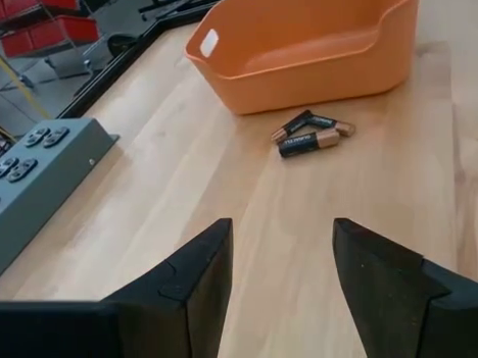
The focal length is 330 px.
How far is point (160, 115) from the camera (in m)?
0.41
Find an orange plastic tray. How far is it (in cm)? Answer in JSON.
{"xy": [290, 48], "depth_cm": 38.8}
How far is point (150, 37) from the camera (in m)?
0.61
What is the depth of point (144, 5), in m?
4.18
